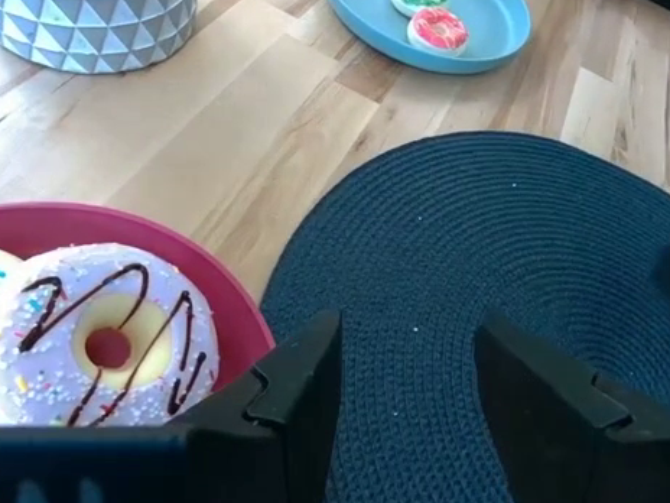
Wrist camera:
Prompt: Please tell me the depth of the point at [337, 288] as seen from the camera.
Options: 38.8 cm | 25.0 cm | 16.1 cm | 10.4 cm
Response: 25.0 cm

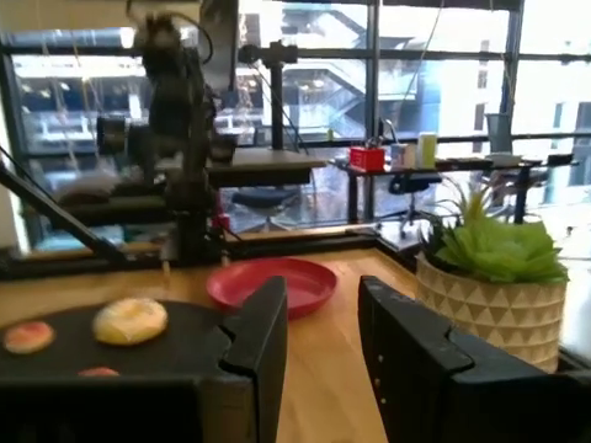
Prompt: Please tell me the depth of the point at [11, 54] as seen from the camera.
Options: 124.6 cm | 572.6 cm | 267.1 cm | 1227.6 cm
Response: 267.1 cm

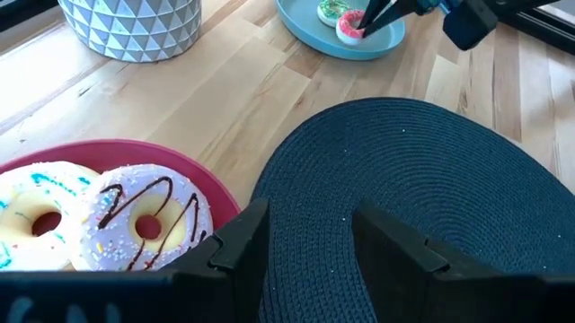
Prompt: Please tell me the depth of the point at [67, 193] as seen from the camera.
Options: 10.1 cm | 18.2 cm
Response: 18.2 cm

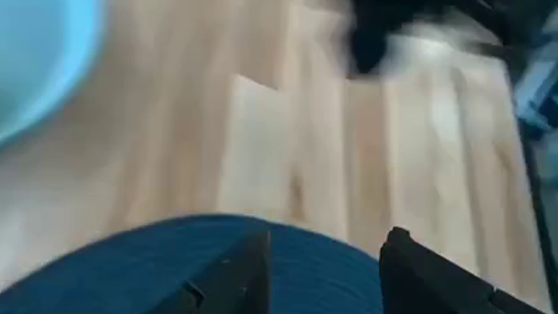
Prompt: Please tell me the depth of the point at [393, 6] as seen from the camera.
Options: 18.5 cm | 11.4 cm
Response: 18.5 cm

